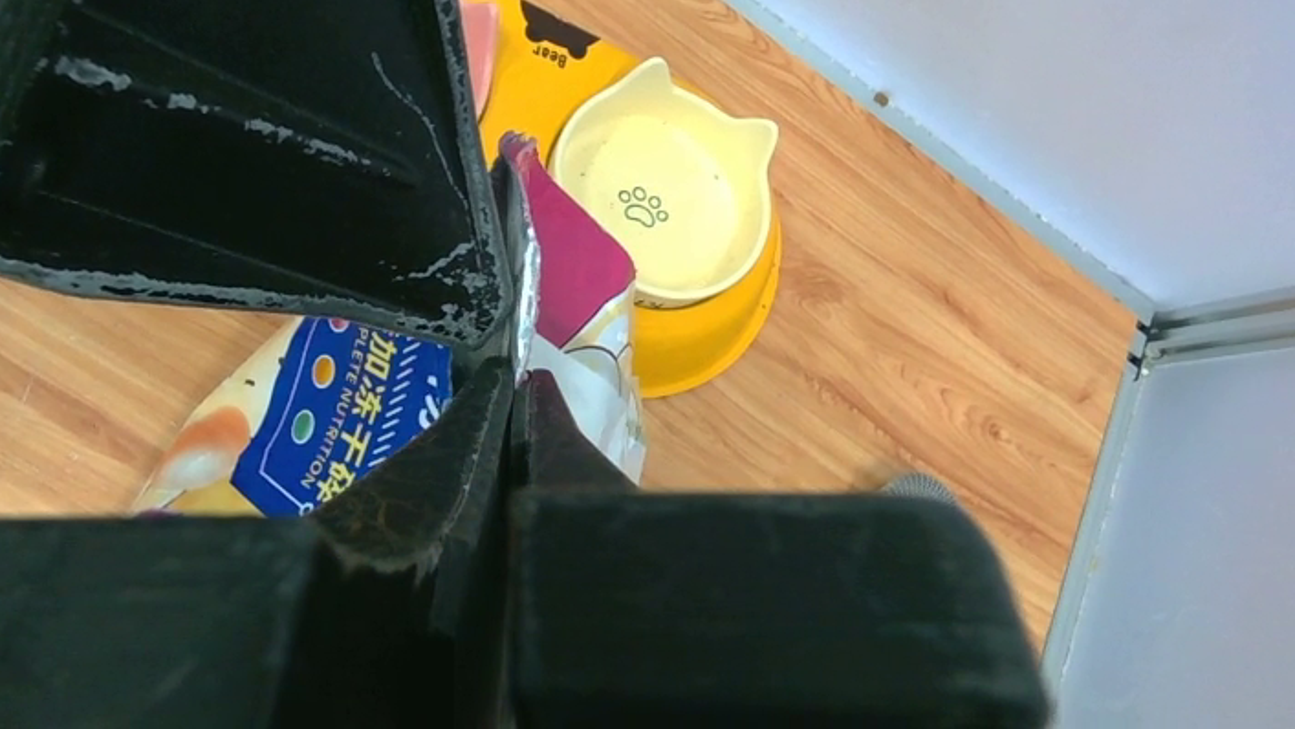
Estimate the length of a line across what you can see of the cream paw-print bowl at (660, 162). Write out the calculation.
Real span: about 12.5 cm
Opposite edges: (618, 83), (746, 271)
Span in the image = sqrt((746 - 618)^2 + (271 - 83)^2) = 227 px
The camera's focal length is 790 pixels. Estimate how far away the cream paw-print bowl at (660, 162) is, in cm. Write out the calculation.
Distance = focal length * real span / span in the image = 790 * 12.5 / 227 = 43.5 cm
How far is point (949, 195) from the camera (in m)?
0.561
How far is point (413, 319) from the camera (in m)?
0.125
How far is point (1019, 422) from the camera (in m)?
0.533
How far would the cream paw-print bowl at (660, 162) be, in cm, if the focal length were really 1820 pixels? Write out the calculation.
Distance = focal length * real span / span in the image = 1820 * 12.5 / 227 = 100.2 cm
